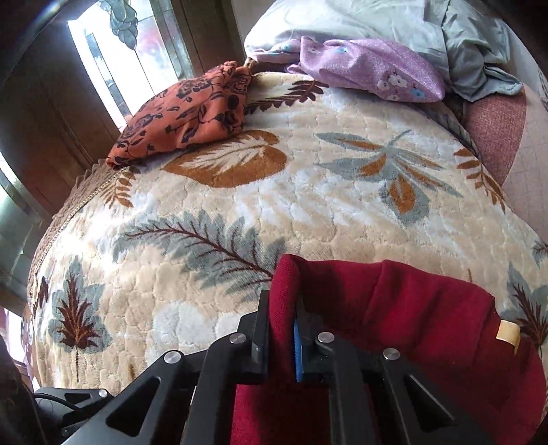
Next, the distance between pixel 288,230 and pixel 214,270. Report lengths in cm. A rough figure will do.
roughly 7cm
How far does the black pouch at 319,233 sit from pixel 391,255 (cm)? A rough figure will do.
not found
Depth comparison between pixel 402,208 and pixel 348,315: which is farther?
pixel 402,208
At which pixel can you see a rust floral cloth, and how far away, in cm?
185,116, 23cm
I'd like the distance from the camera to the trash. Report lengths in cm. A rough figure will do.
no trash visible
